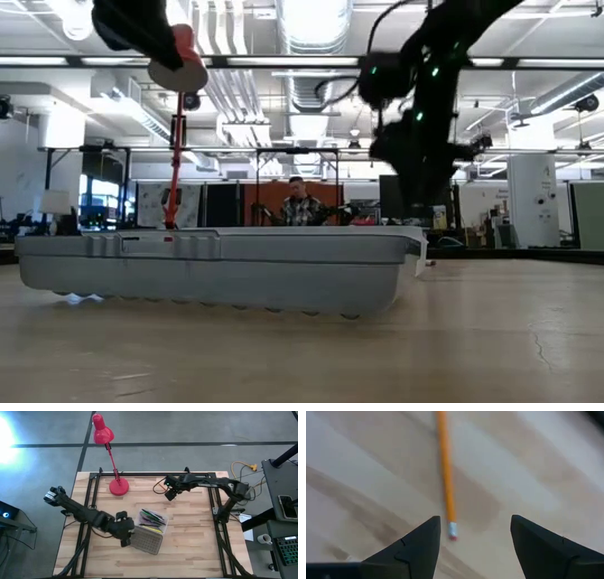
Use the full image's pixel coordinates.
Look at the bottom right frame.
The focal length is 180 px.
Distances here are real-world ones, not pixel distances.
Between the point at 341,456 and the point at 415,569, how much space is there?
164 mm

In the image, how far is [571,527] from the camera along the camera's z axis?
0.211 meters

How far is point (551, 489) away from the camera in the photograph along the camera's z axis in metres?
0.206

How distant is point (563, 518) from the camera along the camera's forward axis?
0.686ft

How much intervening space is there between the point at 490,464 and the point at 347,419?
0.489 ft

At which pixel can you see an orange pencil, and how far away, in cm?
[444,461], 19.0 cm

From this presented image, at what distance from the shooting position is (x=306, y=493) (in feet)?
0.578

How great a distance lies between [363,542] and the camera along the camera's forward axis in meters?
0.183

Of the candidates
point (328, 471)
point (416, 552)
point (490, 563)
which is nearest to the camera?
point (416, 552)

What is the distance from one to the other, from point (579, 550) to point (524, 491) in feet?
0.470

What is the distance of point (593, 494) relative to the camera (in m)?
0.213

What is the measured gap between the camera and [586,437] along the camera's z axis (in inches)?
8.29

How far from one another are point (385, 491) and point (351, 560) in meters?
0.075

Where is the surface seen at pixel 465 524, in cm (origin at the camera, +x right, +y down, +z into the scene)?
(1.2, 3.1, 19.5)

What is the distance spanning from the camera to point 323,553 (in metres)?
0.179

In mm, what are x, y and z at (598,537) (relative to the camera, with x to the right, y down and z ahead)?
(179, 53, 216)

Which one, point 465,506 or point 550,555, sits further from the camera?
point 465,506

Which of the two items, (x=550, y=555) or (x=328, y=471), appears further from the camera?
(x=328, y=471)
